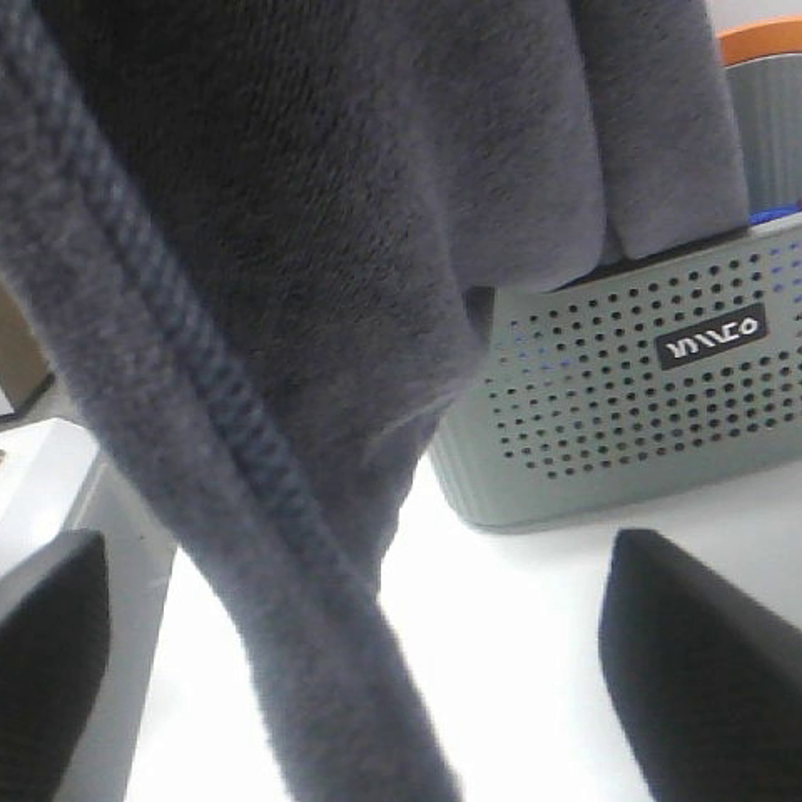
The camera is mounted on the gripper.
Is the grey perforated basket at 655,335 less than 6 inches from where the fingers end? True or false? false
